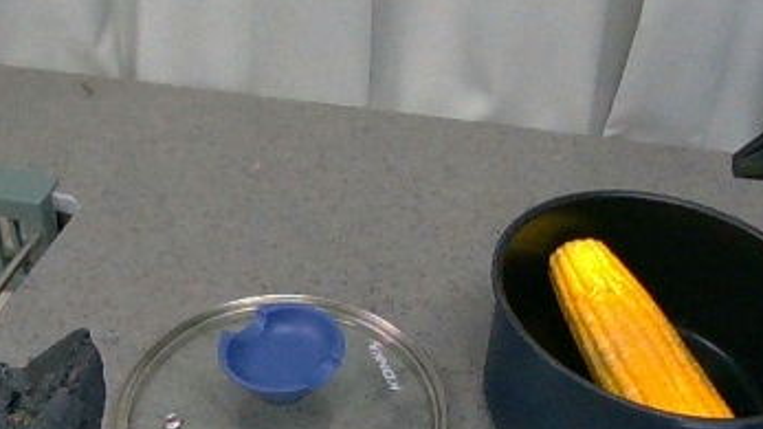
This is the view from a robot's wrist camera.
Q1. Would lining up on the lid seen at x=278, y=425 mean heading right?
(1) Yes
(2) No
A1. (2)

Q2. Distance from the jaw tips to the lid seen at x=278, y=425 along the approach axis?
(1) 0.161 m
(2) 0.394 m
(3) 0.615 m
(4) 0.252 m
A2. (4)

